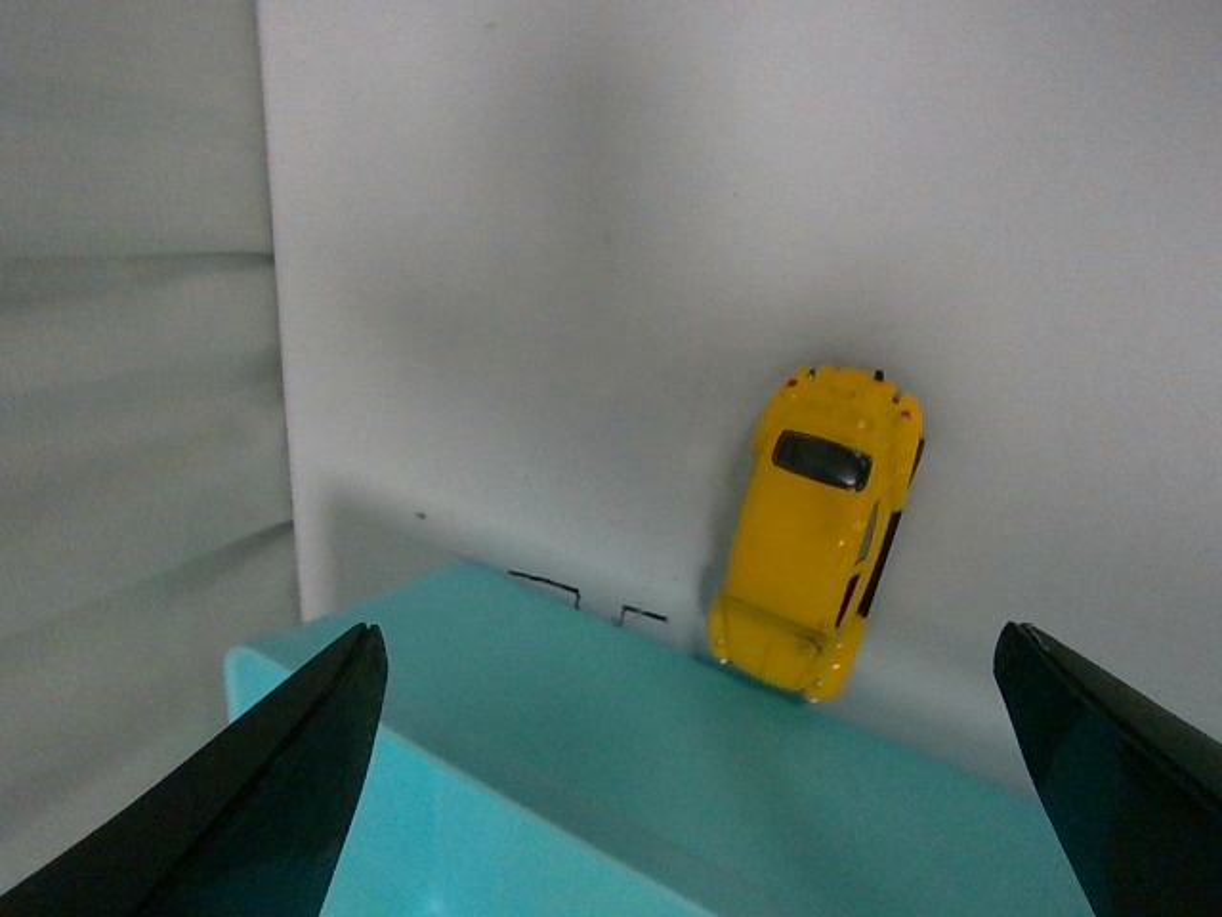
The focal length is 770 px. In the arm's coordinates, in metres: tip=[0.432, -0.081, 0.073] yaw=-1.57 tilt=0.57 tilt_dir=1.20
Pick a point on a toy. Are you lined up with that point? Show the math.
Toy: pixel (837, 440)
Where the gripper would land: (884, 424)
Gap right in the image ≈ -0.010 m
Gap up in the image ≈ -0.005 m
Image right, in the arm's axes = (cos(yaw), sin(yaw)) = (cos(-1.57), sin(-1.57)) = (0.001, -1.000)
Image up, in the arm's axes = (-sin(yaw), cos(yaw)) = (1.000, 0.001)
Move = gap right × image right + gap up × image up = -0.010 × (0.001, -1.000) + (-0.005) × (1.000, 0.001) = (-0.005, 0.010) m
Goal = tip + move = (0.432, -0.081) + (-0.005, 0.010) = (0.427, -0.071) m
Distance to move = √((-0.005)² + 0.010²) = 0.011 m
Lined up (within 0.02 m)? 0.011 < 0.02, so yes
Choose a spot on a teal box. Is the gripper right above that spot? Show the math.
Teal box: pixel (566, 768)
Where the gripper would land: (884, 424)
Gap right in the image ≈ -0.058 m
Gap up in the image ≈ -0.094 m
Image right, in the arm's axes = (cos(yaw), sin(yaw)) = (cos(-1.57), sin(-1.57)) = (0.001, -1.000)
Image up, in the arm's axes = (-sin(yaw), cos(yaw)) = (1.000, 0.001)
Move = gap right × image right + gap up × image up = -0.058 × (0.001, -1.000) + (-0.094) × (1.000, 0.001) = (-0.094, 0.058) m
Goal = tip + move = (0.432, -0.081) + (-0.094, 0.058) = (0.338, -0.023) m
Distance to move = √((-0.094)² + 0.058²) = 0.110 m
Lined up (within 0.02 m)? 0.110 ≥ 0.02, so no
